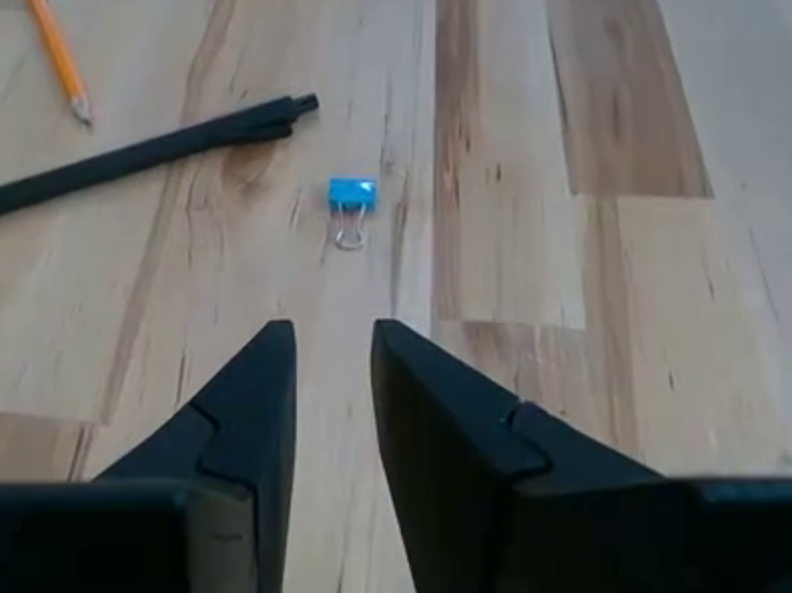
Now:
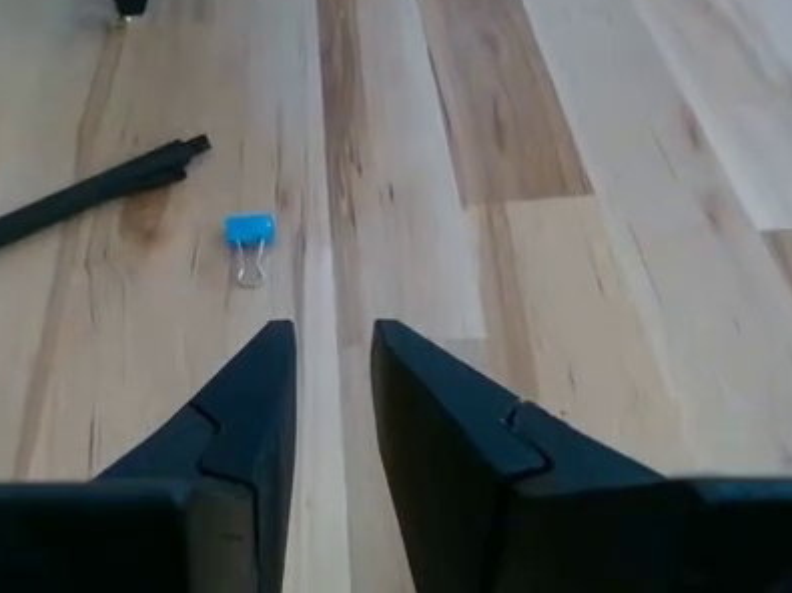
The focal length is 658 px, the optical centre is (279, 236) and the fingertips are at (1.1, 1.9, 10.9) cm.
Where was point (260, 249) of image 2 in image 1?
[360, 213]
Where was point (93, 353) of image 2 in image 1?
[188, 292]
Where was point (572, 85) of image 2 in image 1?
[701, 84]
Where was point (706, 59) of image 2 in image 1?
out of view
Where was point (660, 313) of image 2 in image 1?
[775, 326]
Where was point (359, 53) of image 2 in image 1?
[477, 29]
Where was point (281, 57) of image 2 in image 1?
[396, 25]
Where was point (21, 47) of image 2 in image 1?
out of view
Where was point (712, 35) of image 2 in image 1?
out of view
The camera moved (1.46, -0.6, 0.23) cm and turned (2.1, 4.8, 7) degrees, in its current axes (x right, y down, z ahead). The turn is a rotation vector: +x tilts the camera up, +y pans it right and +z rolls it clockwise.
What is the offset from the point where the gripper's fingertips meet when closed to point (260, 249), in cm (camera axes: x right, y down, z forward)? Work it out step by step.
In image 1: (360, 213)
Lens distortion: small
With the camera's turn undone = (360, 213) rotated by (-2.1, -4.8, -7) degrees = (303, 231)
Disparity in x = 303 − 260 = 43 px
Pixels from centre = 303 − 279 = 24 px
Depth = (focal length × move right − pixels from centre × move ahead) / disparity = (658 × 1.46 − 24 × 0.23) / 43 = (960.68 − 5.52) / 43 = 955.16 / 43 = 22.2 cm
Right of the camera = (x − centre x) × depth / focal length = (260 − 279) × 22.2 / 658 = -0.6 cm
Down from the camera = (y − centre y) × depth / focal length = (249 − 236) × 22.2 / 658 = 0.4 cm
Offset = (right, down, depth) − fingertips = (-0.6, 0.4, 22.2) − (1.1, 1.9, 10.9) = (-1.7, -1.5, 11.3) cm
Between the fingers? no
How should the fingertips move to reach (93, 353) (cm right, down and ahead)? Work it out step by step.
In image 1: (188, 292)
Lens distortion: small
With the camera's turn undone = (188, 292) rotated by (-2.1, -4.8, -7) degrees = (140, 332)
Disparity in x = 140 − 93 = 47 px
Pixels from centre = 140 − 279 = -139 px
Depth = (focal length × move right − pixels from centre × move ahead) / disparity = (658 × 1.46 − (-139) × 0.23) / 47 = (960.68 − (-31.97)) / 47 = 992.65 / 47 = 21.1 cm
Right of the camera = (x − centre x) × depth / focal length = (93 − 279) × 21.1 / 658 = -6.0 cm
Down from the camera = (y − centre y) × depth / focal length = (353 − 236) × 21.1 / 658 = 3.8 cm
Offset = (right, down, depth) − fingertips = (-6.0, 3.8, 21.1) − (1.1, 1.9, 10.9) = (-7.1, 1.9, 10.2) cm
Between the fingers? no
